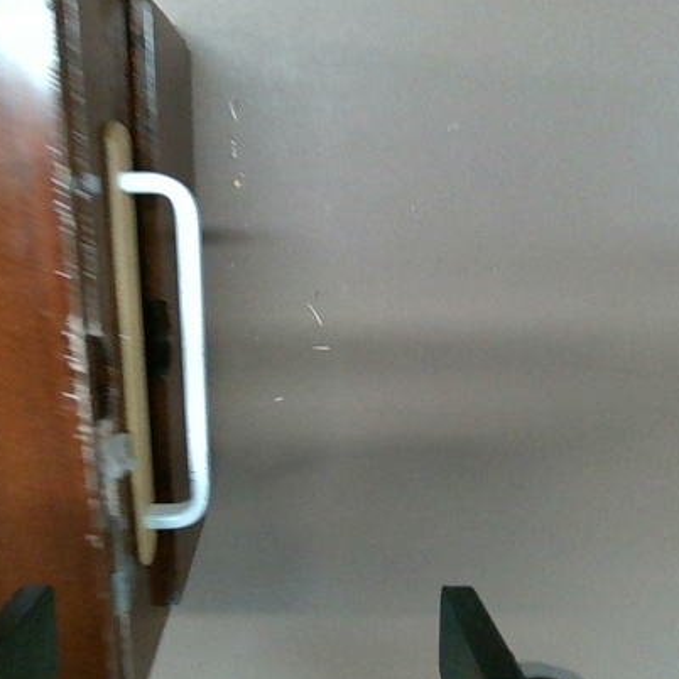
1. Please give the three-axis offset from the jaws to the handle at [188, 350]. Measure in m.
Left: 0.036 metres, up: 0.053 metres and forward: 0.134 metres
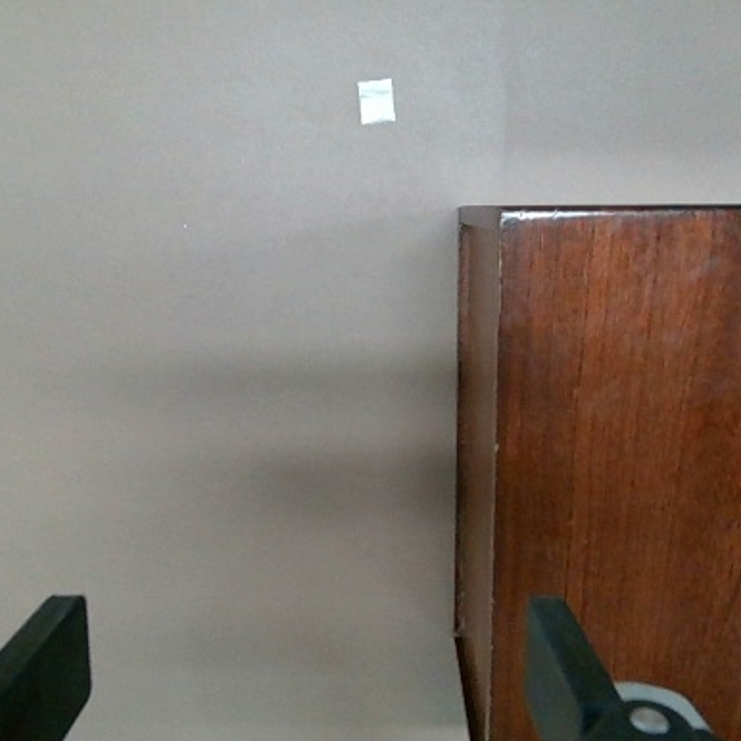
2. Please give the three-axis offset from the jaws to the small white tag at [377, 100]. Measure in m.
Right: 0.025 metres, up: 0.196 metres and forward: 0.383 metres
